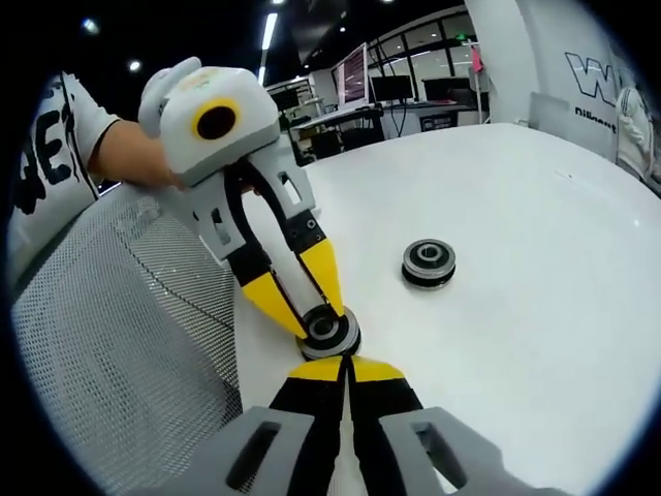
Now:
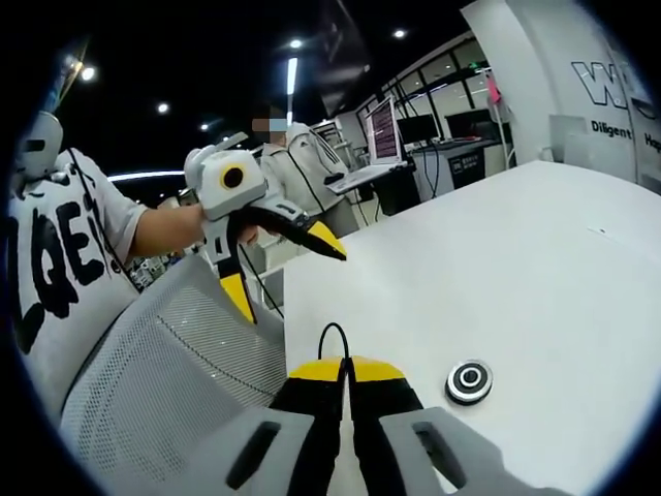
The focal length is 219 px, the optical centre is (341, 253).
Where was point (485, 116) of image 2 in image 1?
[464, 84]
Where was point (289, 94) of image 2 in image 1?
[264, 49]
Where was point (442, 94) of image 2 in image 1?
[423, 61]
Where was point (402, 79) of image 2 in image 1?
[383, 41]
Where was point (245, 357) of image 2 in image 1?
[195, 261]
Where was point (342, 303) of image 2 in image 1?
hidden
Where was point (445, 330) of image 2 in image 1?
[400, 223]
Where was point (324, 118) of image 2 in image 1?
[298, 73]
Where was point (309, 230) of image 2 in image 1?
moved
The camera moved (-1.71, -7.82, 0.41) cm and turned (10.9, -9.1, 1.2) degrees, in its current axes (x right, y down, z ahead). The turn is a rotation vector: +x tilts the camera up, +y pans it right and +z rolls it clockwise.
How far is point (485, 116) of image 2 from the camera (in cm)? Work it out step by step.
Match in image 1: (464, 84)
Lens distortion: too large to triangulate
Depth ~ 196.5 cm
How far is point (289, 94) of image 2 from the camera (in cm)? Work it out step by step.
Match in image 1: (264, 49)
Lens distortion: too large to triangulate
Depth ~ 284.6 cm
